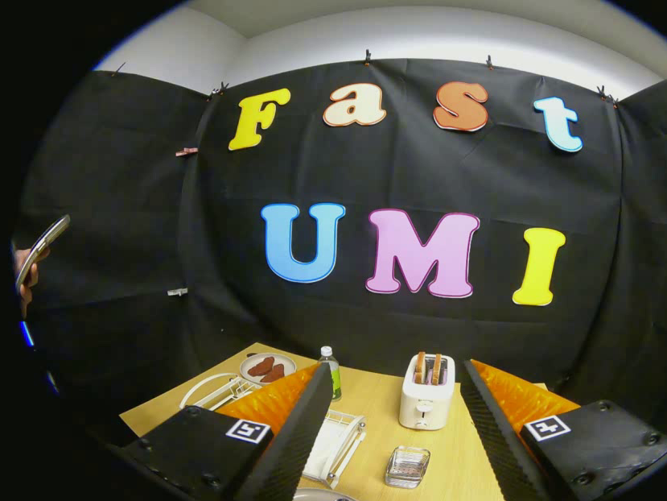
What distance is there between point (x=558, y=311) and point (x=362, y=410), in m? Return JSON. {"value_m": 0.746}
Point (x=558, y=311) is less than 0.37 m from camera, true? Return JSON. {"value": false}
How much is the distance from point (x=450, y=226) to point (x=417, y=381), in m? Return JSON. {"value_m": 0.524}
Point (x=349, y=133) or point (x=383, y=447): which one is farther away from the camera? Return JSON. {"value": "point (x=349, y=133)"}
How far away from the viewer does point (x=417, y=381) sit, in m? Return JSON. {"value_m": 0.518}
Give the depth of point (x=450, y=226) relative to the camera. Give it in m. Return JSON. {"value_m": 0.749}
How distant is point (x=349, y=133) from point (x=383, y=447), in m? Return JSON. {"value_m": 1.074}
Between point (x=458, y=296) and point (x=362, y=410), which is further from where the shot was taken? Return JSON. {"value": "point (x=458, y=296)"}
